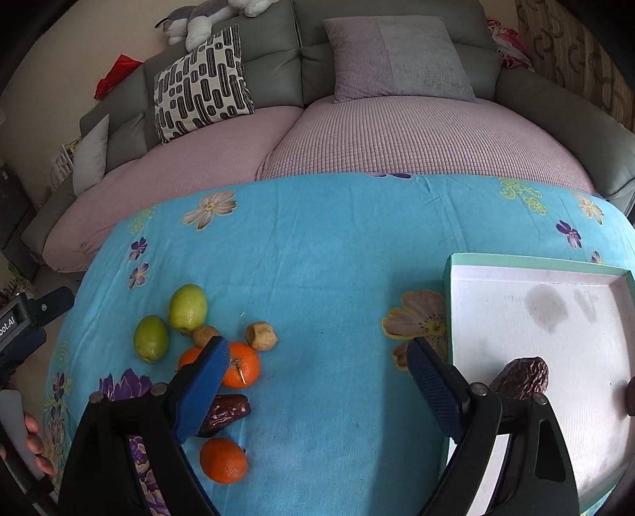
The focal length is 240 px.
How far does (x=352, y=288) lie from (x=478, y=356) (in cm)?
11.9

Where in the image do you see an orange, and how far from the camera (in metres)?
(240, 364), 0.157 metres

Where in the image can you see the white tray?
(535, 261)

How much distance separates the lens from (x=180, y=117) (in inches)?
23.48

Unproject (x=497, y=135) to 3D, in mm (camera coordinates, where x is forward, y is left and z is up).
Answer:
(315, -351, 267)

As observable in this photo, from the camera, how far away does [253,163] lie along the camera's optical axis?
44.9 cm

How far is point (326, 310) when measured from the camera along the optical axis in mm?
197

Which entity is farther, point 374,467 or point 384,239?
point 384,239

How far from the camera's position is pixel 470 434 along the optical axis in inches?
1.88

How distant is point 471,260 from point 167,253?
0.341 meters

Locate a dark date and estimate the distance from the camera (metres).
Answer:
[228,413], 0.143 metres

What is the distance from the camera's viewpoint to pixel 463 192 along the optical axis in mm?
247

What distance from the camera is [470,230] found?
21.3 cm

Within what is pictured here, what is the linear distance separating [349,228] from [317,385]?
155 millimetres

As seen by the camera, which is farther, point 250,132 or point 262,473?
point 250,132

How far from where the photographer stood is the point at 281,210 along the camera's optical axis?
27.9 centimetres

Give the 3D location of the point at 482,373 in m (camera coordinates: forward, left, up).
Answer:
(0.135, -0.120, -0.072)

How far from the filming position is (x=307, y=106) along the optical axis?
0.734 meters

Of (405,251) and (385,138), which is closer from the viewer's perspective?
(405,251)

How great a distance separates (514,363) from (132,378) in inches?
13.06

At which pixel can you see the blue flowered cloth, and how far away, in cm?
(326,246), 23.6 cm
